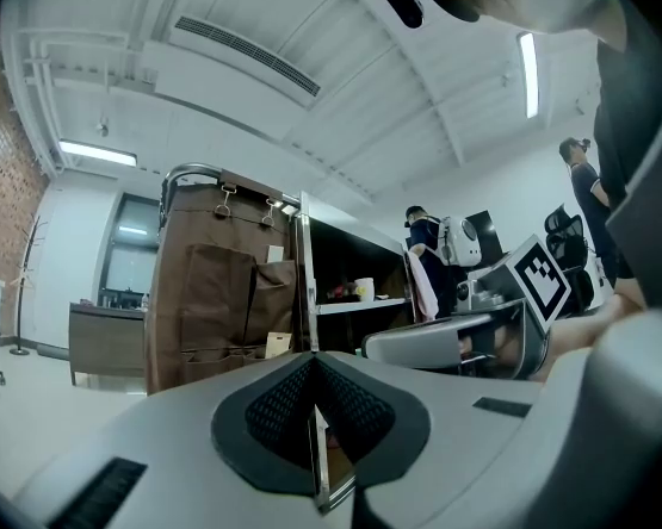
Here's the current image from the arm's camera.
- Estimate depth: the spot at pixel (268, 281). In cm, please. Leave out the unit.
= 32.3
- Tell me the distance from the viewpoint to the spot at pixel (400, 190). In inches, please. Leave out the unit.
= 154.2
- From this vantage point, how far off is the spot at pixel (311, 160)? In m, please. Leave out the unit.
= 2.684
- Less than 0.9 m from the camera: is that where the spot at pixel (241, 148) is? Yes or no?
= no
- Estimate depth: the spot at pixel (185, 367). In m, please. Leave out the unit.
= 0.223
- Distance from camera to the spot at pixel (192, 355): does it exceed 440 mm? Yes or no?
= no
